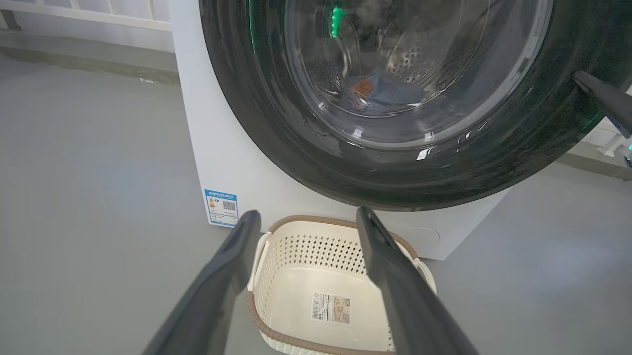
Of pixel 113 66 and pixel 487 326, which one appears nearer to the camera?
pixel 487 326

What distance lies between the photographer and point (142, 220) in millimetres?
558

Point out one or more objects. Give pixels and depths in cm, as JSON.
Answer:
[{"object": "white washing machine", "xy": [217, 147], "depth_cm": 42.0}, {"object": "black washing machine door", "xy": [306, 147], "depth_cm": 36.9}, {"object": "blue energy label", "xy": [221, 206], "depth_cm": 51.7}]

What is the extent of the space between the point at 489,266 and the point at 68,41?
180.0cm

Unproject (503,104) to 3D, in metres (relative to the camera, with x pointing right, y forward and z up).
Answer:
(0.254, 0.316, 0.090)

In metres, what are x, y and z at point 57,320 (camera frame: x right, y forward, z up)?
(-0.440, 0.382, -0.257)

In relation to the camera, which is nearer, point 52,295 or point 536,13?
point 536,13

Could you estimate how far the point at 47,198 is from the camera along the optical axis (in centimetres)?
54.7

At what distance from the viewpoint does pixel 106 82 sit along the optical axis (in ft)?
3.173

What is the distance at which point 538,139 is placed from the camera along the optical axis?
0.311m

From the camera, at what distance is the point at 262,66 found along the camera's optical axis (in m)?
0.310

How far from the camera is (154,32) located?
3.204 ft

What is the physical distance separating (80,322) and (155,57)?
1.030m

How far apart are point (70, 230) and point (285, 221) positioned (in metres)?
0.477

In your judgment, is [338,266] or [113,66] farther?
[113,66]

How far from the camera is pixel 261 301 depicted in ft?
1.363

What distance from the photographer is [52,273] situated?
434 millimetres

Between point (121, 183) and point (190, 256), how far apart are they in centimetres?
30.7
